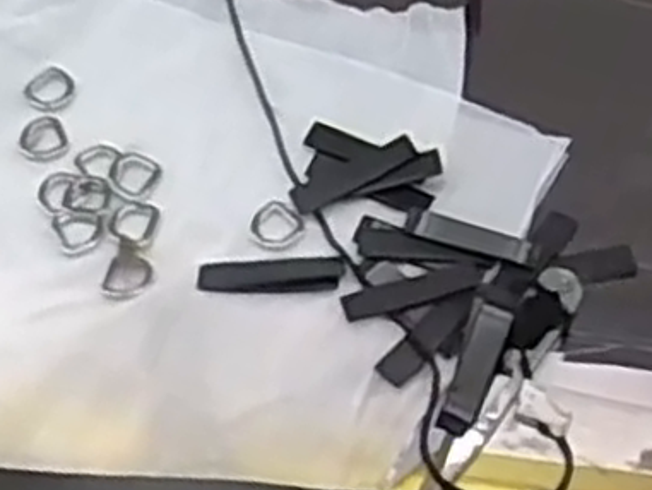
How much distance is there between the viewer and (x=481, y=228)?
0.448m

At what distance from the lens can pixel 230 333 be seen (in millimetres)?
428

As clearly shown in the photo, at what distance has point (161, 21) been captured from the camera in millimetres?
511

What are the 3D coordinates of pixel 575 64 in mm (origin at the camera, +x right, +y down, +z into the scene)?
(102, -74, 494)

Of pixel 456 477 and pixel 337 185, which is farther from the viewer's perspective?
pixel 337 185

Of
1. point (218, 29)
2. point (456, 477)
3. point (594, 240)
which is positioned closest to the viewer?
point (456, 477)

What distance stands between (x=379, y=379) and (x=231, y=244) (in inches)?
3.19

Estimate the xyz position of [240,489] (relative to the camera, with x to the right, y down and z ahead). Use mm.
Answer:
(-28, 80, 395)

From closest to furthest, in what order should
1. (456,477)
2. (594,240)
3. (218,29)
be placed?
(456,477), (594,240), (218,29)

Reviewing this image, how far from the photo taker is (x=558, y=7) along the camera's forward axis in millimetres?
511

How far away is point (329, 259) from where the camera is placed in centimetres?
45.0

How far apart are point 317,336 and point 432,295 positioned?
4.5 cm

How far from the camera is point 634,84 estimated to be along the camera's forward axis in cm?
48.5

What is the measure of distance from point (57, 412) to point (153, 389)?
3.3 cm

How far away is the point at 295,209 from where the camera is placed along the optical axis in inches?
18.21

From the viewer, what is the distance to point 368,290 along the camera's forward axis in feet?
1.436

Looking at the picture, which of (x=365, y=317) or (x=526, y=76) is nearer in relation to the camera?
(x=365, y=317)

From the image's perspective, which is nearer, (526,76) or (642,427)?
(642,427)

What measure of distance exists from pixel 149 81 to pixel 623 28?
0.646 ft

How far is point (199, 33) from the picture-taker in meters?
0.508

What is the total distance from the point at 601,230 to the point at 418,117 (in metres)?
0.085

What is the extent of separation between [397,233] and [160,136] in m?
0.105

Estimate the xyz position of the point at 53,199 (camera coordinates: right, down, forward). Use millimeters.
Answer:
(-105, -17, 471)
